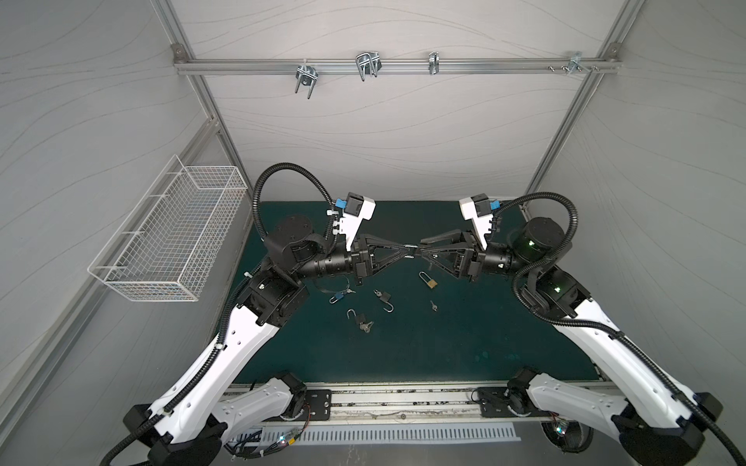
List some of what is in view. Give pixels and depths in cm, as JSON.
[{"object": "black padlock open shackle", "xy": [385, 296], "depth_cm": 94.8}, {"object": "brass padlock", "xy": [430, 282], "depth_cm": 98.0}, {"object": "black padlock with keys", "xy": [361, 319], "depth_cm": 89.8}, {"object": "aluminium base rail", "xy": [310, 397], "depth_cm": 76.1}]
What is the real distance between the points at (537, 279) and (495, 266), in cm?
7.4
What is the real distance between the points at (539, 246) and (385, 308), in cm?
59.6
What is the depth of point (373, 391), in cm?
78.3
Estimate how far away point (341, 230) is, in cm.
48.6
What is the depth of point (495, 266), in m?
0.505
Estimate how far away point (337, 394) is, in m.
0.782
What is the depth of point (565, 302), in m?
0.466
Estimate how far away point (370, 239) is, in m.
0.514
